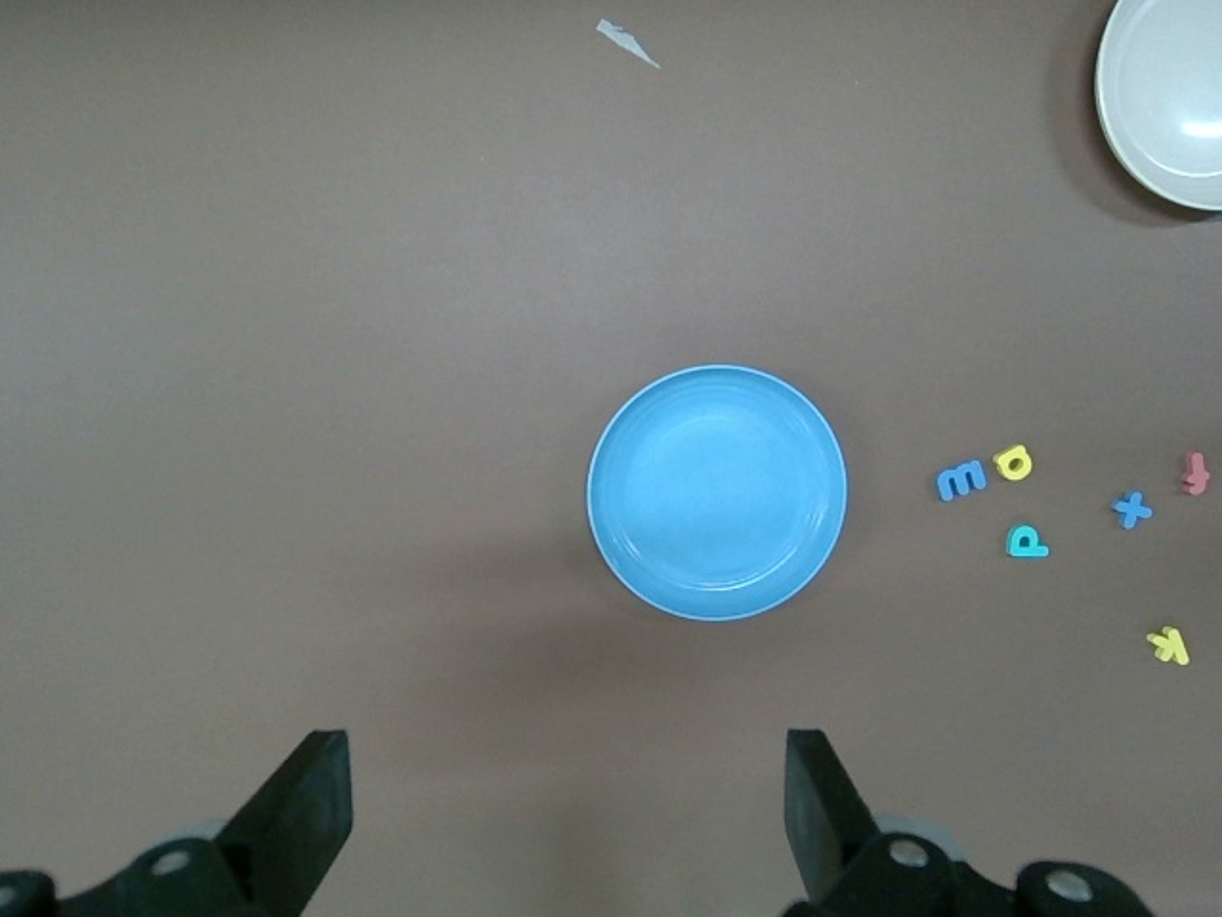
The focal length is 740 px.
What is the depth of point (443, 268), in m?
0.563
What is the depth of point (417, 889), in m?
0.630
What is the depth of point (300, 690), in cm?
60.6
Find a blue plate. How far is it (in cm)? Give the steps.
Pixel: (718, 482)
Edges: (626, 584), (808, 402)
Span in the image = sqrt((808 - 626)^2 + (584 - 402)^2) = 257 px
True span: about 19.7 cm
Distance from the camera = focal length * true span / span in the image = 740 * 19.7 / 257 = 56.7 cm
